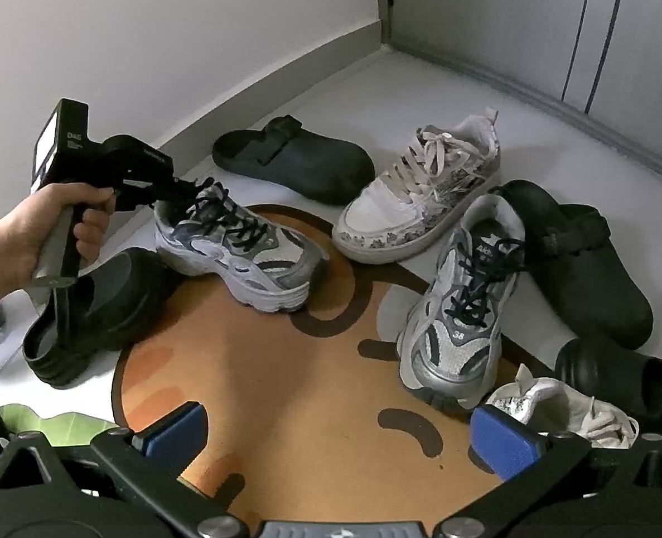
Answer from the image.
### What's the depth to the spot at pixel 97,377?
A. 0.496 metres
B. 0.769 metres
A.

### What's the depth to the spot at pixel 266,354?
A. 0.488 metres
B. 0.903 metres
C. 0.263 metres
A.

### What's the depth to the spot at pixel 564,390?
A. 0.328 metres
B. 0.624 metres
C. 1.188 metres
A.

### What's the depth to the spot at pixel 318,444?
A. 0.687 metres
B. 0.419 metres
C. 1.126 metres
B.

### What's the depth to the spot at pixel 127,382?
A. 0.487 metres
B. 0.998 metres
A.

### What's the depth to the spot at pixel 90,215?
A. 0.333 metres
B. 0.167 metres
A.

